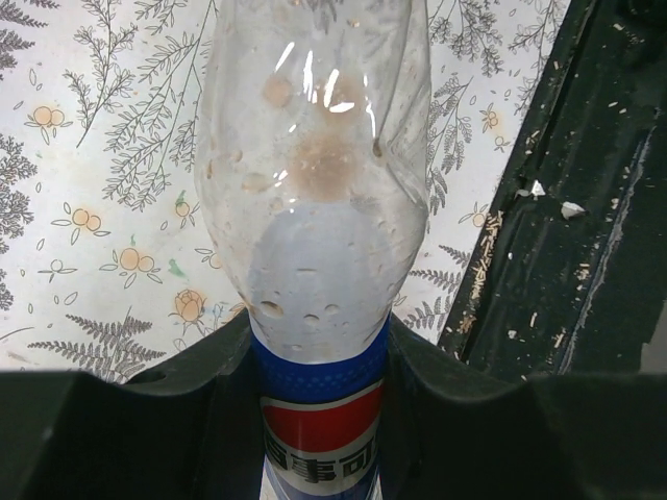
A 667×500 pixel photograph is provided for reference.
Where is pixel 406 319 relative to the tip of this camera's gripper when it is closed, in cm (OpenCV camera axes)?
(5.3, 2.4, 11.0)

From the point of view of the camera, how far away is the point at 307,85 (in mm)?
67

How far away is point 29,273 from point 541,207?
32.0cm

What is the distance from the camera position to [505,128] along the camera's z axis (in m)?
0.259

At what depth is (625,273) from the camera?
0.273 meters

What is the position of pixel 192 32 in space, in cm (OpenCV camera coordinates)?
(-7.8, -12.9, 23.7)

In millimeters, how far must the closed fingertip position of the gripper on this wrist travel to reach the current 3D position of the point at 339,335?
72

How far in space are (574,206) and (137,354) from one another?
29.6 centimetres

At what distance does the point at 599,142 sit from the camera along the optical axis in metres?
0.270

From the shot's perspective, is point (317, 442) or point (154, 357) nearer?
point (317, 442)

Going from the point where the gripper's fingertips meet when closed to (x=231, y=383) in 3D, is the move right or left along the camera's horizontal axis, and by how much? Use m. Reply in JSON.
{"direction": "left", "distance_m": 0.017}

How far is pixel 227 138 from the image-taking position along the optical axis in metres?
0.071

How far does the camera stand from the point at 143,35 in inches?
9.22

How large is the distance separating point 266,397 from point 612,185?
28.3 cm

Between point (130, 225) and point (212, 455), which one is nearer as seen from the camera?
point (212, 455)

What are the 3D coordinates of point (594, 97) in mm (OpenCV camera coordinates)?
(179, -104, 268)

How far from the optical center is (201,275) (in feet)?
0.805

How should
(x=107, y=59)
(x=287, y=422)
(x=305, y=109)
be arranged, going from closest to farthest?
1. (x=305, y=109)
2. (x=287, y=422)
3. (x=107, y=59)

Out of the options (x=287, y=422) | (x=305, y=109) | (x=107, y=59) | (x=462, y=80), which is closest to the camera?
(x=305, y=109)

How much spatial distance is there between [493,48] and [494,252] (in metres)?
0.130

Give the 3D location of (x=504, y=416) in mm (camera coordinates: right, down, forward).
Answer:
(17, 16, 39)

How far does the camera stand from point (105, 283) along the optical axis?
240mm

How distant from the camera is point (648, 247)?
0.273 meters

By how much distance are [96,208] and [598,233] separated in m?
0.320

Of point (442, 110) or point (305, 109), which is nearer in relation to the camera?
point (305, 109)

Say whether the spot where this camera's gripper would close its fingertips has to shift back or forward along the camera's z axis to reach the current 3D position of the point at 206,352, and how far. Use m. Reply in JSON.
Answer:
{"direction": "back", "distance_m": 0.059}
